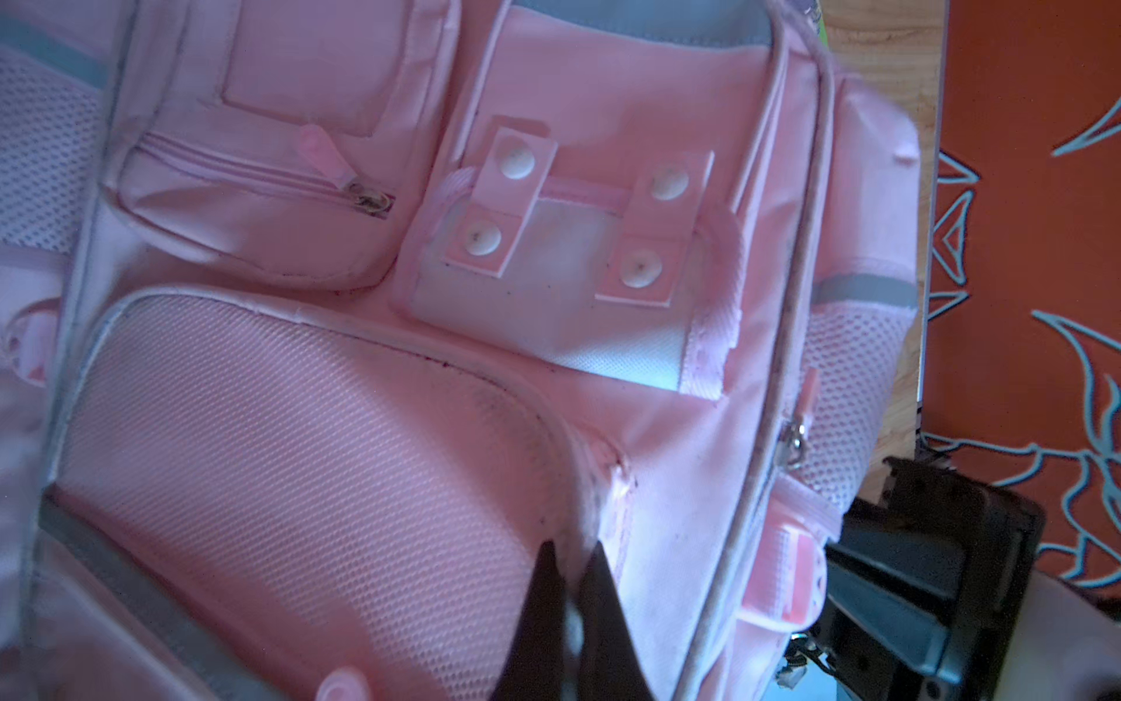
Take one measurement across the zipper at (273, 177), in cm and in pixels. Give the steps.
Physical span ≈ 11.0 cm
Opposite edges: (137, 148), (393, 203)
Span in pixels = √((393 − 137)² + (203 − 148)²) = 262 px
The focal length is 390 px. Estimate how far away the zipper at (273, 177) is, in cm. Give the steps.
Distance = focal length × physical span / span in pixels = 390 × 11.0 / 262 = 16.4 cm
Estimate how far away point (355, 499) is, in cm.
10.9
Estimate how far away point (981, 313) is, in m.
0.504
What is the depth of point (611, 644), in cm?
6.5
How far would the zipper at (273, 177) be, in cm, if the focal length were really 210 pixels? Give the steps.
Distance = focal length × physical span / span in pixels = 210 × 11.0 / 262 = 8.8 cm
